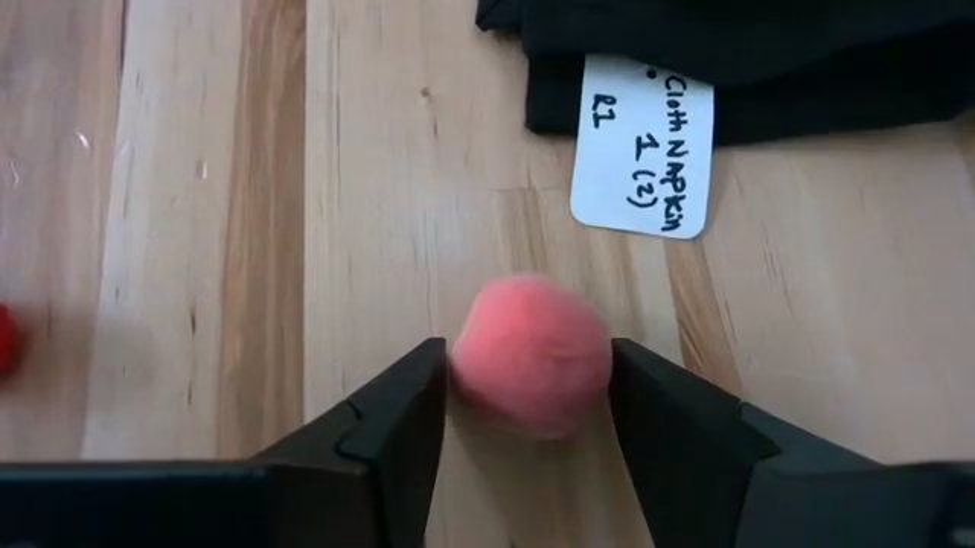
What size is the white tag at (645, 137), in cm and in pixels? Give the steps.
True span ≈ 4.4 cm
Edge pixels: (636, 230), (653, 67)
Span in pixels = sqrt((653 - 636)^2 + (230 - 67)^2) = 164 px
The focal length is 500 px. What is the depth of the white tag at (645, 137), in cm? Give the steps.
Depth = focal length * true span / span in pixels = 500 * 4.4 / 164 = 13.4 cm
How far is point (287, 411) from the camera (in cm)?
11.0
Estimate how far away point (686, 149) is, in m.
0.13
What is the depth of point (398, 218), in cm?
12.3
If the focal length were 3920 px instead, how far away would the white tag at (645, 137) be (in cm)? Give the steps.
Depth = focal length * true span / span in pixels = 3920 * 4.4 / 164 = 105.2 cm
